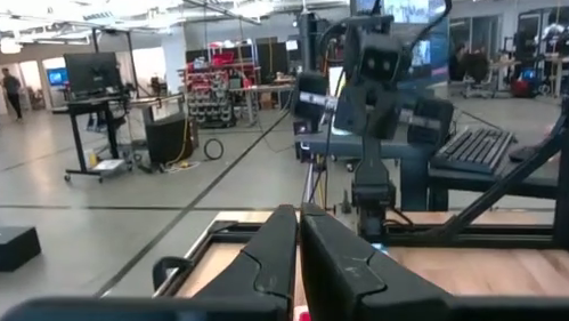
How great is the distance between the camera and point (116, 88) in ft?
14.153

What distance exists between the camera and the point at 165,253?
8.663 ft

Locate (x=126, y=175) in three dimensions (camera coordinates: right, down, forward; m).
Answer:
(-2.000, 0.187, 4.543)

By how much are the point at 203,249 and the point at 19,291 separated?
2219 mm

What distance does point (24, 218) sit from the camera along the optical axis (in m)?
3.405

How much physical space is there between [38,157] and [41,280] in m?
3.898

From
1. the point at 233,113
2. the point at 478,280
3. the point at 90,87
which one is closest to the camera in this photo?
the point at 478,280

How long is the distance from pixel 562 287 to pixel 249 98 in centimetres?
572.7

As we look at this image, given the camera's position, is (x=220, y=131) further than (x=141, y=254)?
Yes

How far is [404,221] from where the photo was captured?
87.8 cm

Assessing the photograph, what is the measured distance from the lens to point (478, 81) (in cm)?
556.0

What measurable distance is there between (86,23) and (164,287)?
5889mm

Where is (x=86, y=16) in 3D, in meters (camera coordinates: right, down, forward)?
(-3.005, -2.175, 5.353)

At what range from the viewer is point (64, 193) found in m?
4.015

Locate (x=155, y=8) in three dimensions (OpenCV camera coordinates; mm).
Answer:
(-1955, -2297, 5429)

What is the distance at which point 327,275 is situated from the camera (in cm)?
7.6

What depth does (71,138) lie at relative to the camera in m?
6.157

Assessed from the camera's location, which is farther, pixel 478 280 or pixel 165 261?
pixel 165 261

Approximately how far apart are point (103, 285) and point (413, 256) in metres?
2.191

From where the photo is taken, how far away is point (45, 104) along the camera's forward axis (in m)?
5.863

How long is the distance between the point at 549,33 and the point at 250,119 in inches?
184.17

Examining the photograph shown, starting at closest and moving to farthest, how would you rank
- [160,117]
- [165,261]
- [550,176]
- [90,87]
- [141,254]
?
[165,261] < [550,176] < [141,254] < [90,87] < [160,117]

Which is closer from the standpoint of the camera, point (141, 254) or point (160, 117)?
point (141, 254)
